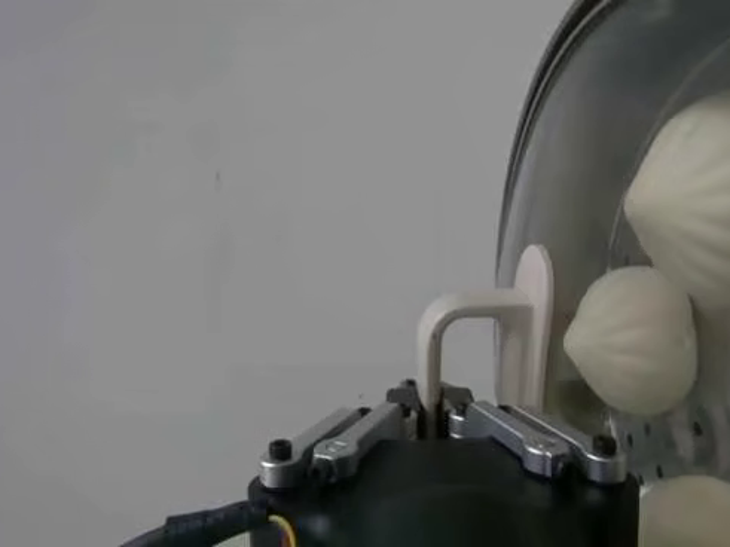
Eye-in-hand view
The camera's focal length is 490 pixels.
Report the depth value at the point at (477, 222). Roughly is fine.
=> Roughly 489 mm.
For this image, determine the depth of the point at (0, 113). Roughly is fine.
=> Roughly 510 mm.
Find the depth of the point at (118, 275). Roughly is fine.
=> Roughly 516 mm.
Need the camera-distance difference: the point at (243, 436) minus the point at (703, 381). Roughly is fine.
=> Roughly 315 mm.
